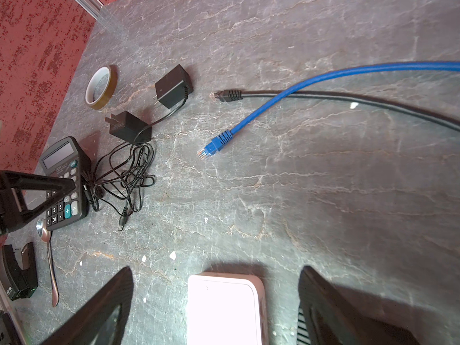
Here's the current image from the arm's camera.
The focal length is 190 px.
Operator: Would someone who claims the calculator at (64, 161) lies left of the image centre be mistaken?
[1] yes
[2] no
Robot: [2] no
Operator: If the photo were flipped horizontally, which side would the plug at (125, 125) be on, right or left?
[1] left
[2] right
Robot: [2] right
